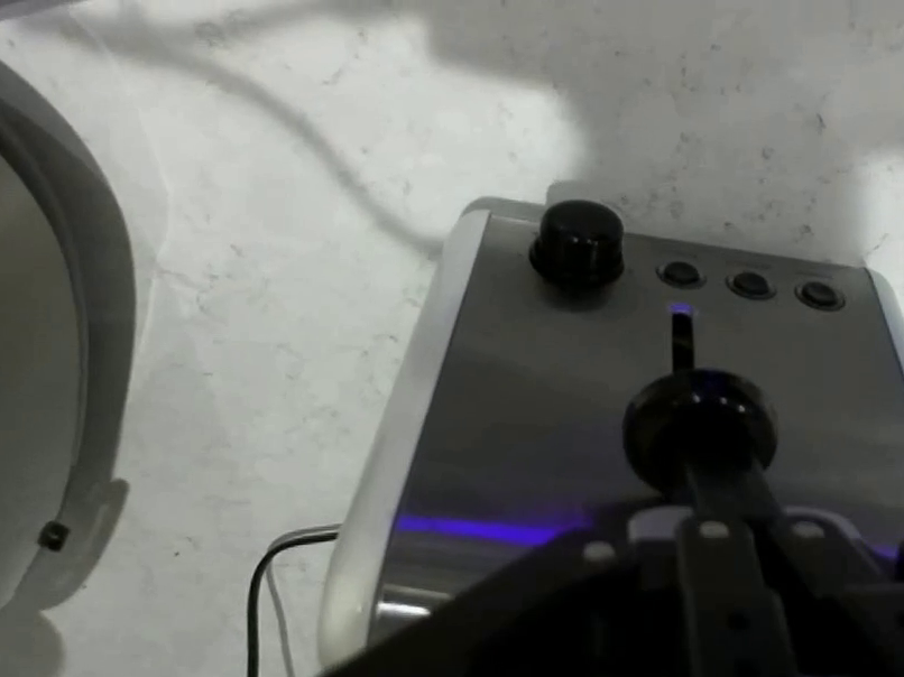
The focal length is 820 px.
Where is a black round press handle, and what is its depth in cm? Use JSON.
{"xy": [577, 253], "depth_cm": 24.5}
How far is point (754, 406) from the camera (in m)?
0.169
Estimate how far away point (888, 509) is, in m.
0.196
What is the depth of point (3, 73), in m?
0.286
